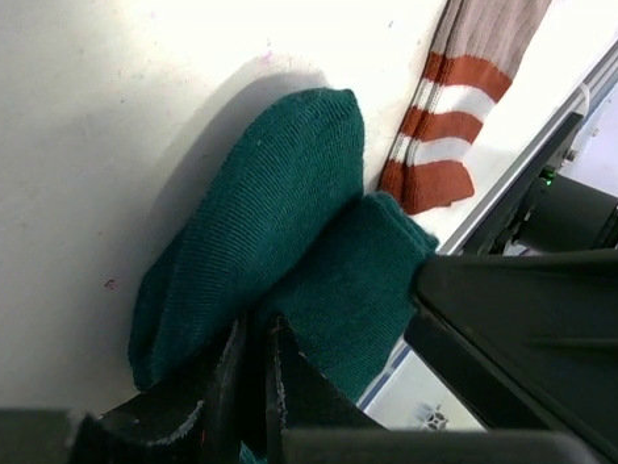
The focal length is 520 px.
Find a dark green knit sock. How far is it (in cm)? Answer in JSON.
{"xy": [291, 175], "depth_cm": 11.7}
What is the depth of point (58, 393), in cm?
10.8
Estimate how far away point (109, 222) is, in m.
0.096
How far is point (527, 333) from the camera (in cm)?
13.3
